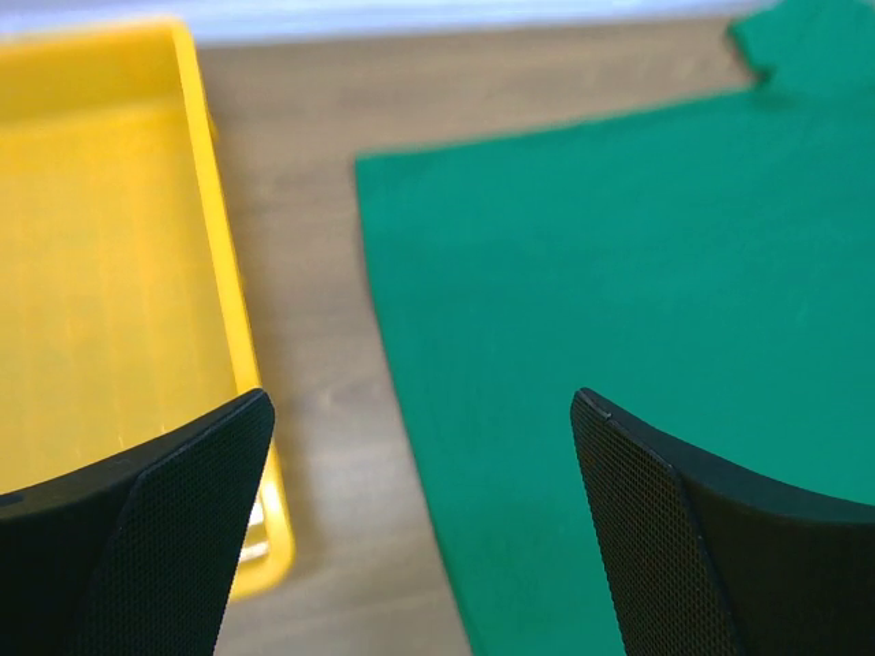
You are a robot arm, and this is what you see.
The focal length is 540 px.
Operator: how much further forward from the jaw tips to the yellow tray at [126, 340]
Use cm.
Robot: 13.3 cm
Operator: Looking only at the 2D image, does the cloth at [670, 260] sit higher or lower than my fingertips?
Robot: Higher
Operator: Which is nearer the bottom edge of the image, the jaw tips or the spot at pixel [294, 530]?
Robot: The spot at pixel [294, 530]
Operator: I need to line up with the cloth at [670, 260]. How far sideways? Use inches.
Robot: Right by 7.0 in
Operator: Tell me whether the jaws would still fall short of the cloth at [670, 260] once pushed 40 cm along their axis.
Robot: No
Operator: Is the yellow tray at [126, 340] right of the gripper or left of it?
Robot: Left
